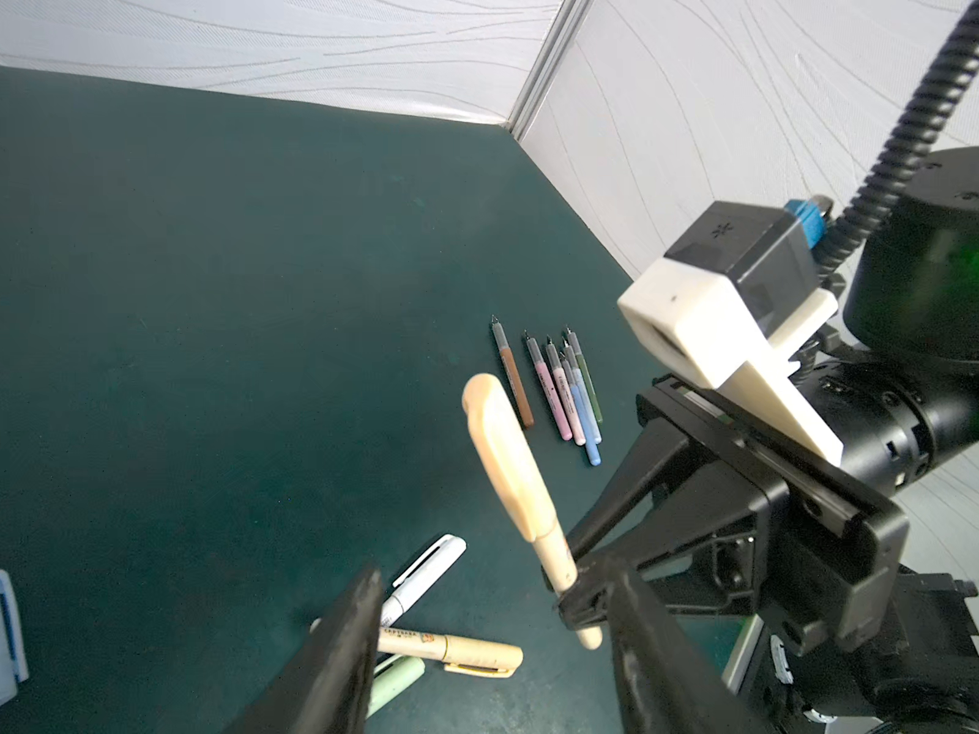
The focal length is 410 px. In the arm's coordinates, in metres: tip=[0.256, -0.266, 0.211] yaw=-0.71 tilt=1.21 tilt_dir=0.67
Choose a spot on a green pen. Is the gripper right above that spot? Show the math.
Green pen: pixel (396, 681)
Going straight down, the gripper lands at: (328, 673)
Gap right in the image: about 0.036 m
Gap up in the image: about -0.003 m
Image right, in the arm's axes = (cos(yaw), sin(yaw)) = (cos(-0.71), sin(-0.71)) = (0.758, -0.652)
Image up, in the arm's axes = (-sin(yaw), cos(yaw)) = (0.652, 0.758)
Move = gap right * image right + gap up * image up = 0.036 * (0.758, -0.652) + (-0.003) * (0.652, 0.758) = (0.025, -0.026) m
New position = tip + move = (0.256, -0.266) + (0.025, -0.026) = (0.281, -0.292) m
Distance to move = sqrt(0.025^2 + (-0.026)^2) = 0.036 m
Lined up (within 0.02 m)? 0.036 >= 0.02, so no
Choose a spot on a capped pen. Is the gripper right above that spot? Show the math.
Capped pen: pixel (506, 463)
Going straight down, the gripper lands at: (328, 673)
Gap right in the image: about 0.002 m
Gap up in the image: about 0.027 m
Image right, in the arm's axes = (cos(yaw), sin(yaw)) = (cos(-0.71), sin(-0.71)) = (0.758, -0.652)
Image up, in the arm's axes = (-sin(yaw), cos(yaw)) = (0.652, 0.758)
Move = gap right * image right + gap up * image up = 0.002 * (0.758, -0.652) + 0.027 * (0.652, 0.758) = (0.019, 0.019) m
New position = tip + move = (0.256, -0.266) + (0.019, 0.019) = (0.275, -0.247) m
Distance to move = sqrt(0.019^2 + 0.019^2) = 0.027 m
Lined up (within 0.02 m)? 0.027 >= 0.02, so no
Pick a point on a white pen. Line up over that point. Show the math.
White pen: pixel (428, 570)
Going straight down, the gripper lands at: (328, 673)
Gap right in the image: about 0.049 m
Gap up in the image: about 0.052 m
Image right, in the arm's axes = (cos(yaw), sin(yaw)) = (cos(-0.71), sin(-0.71)) = (0.758, -0.652)
Image up, in the arm's axes = (-sin(yaw), cos(yaw)) = (0.652, 0.758)
Move = gap right * image right + gap up * image up = 0.049 * (0.758, -0.652) + 0.052 * (0.652, 0.758) = (0.071, 0.007) m
New position = tip + move = (0.256, -0.266) + (0.071, 0.007) = (0.327, -0.259) m
Distance to move = sqrt(0.071^2 + 0.007^2) = 0.071 m
Already lined up (within 0.02 m)? 0.071 >= 0.02, so no
